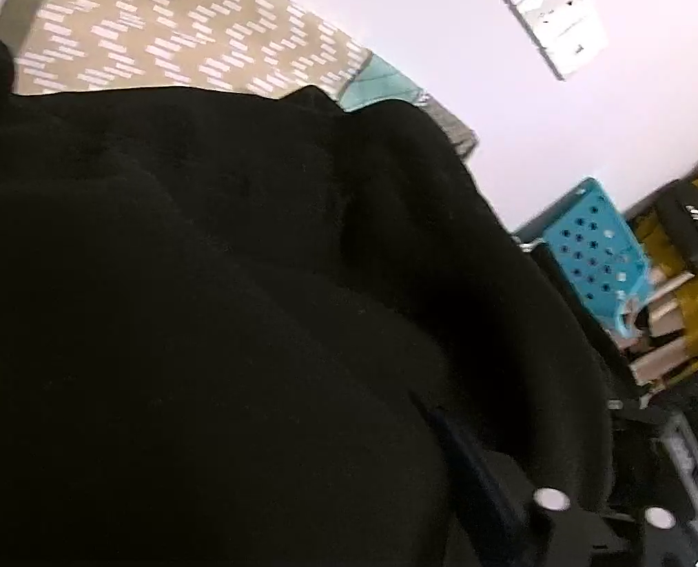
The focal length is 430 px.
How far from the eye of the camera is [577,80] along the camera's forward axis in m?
0.51

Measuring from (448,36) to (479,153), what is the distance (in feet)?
0.77

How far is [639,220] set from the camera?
0.99 metres

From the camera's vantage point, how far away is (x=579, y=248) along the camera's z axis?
763mm

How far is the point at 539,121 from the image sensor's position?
1.875 ft

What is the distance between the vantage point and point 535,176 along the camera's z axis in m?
0.71

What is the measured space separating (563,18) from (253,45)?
14.96 inches

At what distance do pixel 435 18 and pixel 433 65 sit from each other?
6.5 centimetres

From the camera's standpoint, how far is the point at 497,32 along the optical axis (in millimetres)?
407

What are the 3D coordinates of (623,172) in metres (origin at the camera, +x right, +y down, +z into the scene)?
(0.641, -0.254, 0.803)

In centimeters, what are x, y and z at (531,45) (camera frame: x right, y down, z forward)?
(23.7, -29.3, 43.3)

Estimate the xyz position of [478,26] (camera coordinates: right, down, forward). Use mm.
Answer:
(154, -283, 394)

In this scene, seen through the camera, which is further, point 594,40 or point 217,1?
point 594,40

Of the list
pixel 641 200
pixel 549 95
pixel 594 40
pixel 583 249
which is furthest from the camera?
pixel 641 200

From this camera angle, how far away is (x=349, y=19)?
1.148ft

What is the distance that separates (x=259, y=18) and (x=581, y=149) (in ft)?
2.04

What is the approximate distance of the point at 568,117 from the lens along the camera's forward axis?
578 mm

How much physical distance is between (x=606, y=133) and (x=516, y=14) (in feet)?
1.25

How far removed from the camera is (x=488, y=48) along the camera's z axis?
1.402 feet

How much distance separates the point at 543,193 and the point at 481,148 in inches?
10.11

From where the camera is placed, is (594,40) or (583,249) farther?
(583,249)

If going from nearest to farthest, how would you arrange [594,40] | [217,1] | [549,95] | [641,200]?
[217,1], [594,40], [549,95], [641,200]
